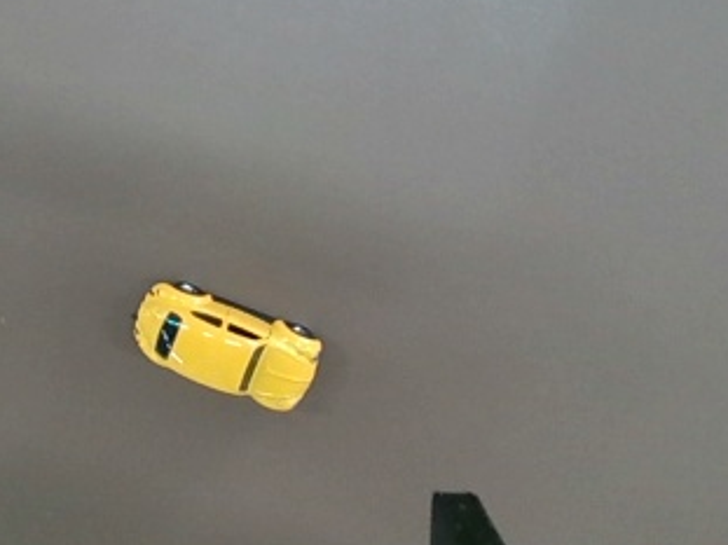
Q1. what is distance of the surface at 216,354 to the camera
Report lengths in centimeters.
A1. 49.8 centimeters, roughly.

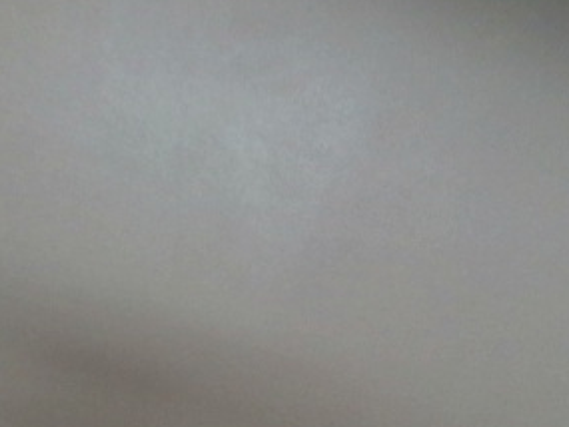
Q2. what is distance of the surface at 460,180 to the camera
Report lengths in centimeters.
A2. 56.0 centimeters, roughly.

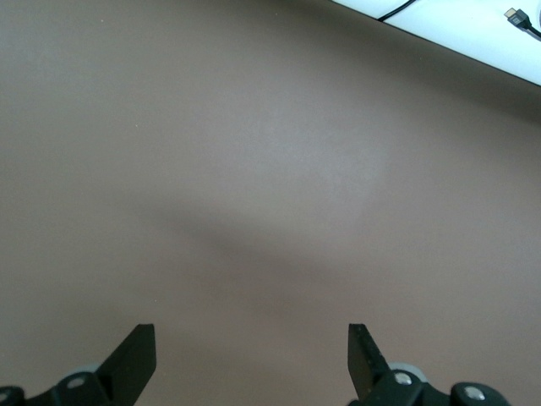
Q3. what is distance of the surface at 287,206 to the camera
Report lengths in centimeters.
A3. 52.2 centimeters, roughly.

